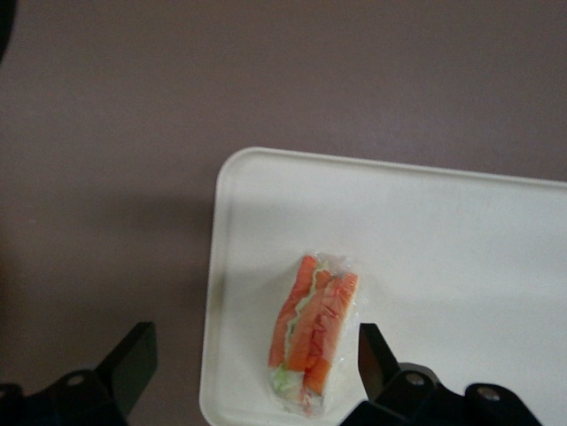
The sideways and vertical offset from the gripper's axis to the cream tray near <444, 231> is 151 mm to the right and 18 mm up.
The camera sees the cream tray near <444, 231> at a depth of 298 mm.
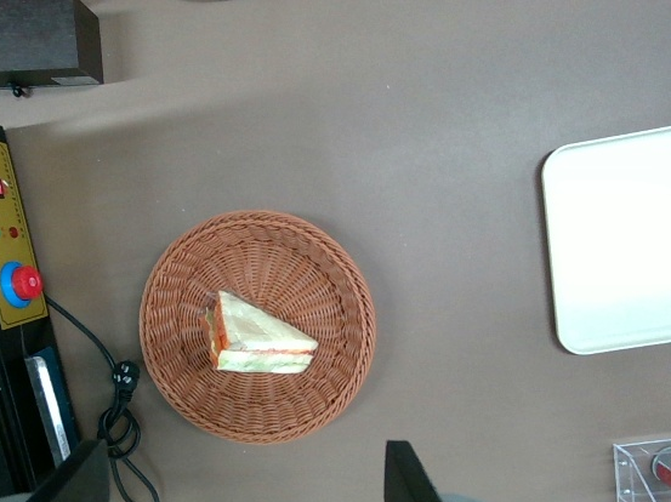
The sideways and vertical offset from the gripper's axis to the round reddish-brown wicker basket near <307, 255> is 42 mm to the right and 33 mm up.
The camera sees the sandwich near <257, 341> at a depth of 521 mm.
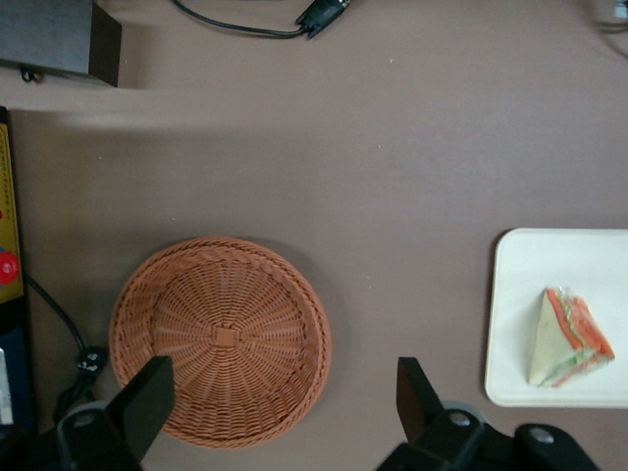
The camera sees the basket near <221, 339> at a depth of 534 mm.
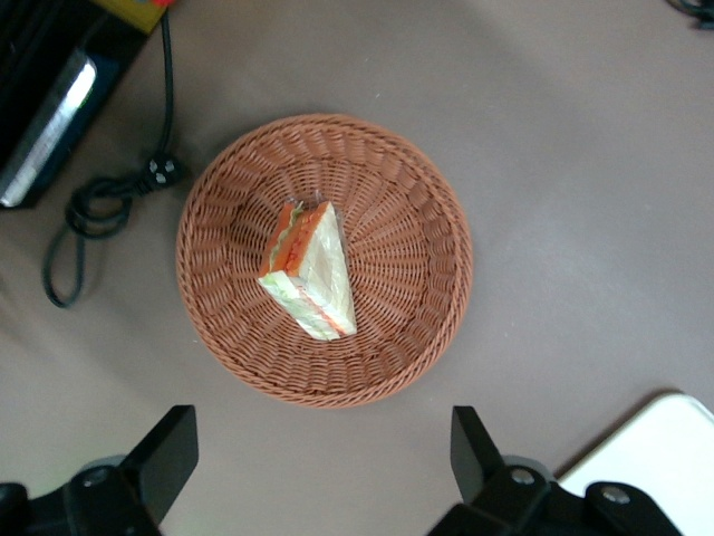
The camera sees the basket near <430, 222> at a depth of 434 mm.
